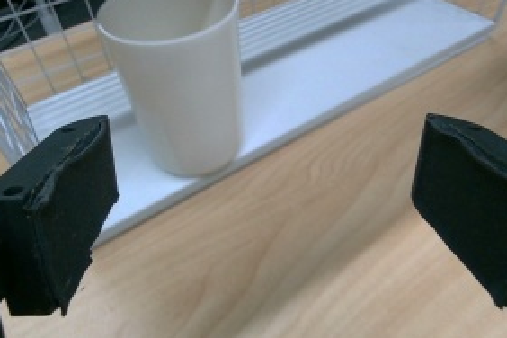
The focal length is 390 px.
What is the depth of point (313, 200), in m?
0.253
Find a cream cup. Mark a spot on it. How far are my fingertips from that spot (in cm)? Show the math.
Where the fingertips would meet: at (274, 154), depth ≈ 11.2 cm
Cream cup: at (178, 74), depth ≈ 19.2 cm
Forward = object depth - fingertip depth = 19.2 - 11.2 = 8.0 cm
Right of the fingertips ≈ -4.0 cm
Down from the fingertips ≈ -3.8 cm
Total distance = √(forward² + right² + down²) = √(8.0² + (-4.0)² + (-3.8)²) = 9.7 cm
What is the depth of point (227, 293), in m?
0.214
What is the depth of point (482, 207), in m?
0.076
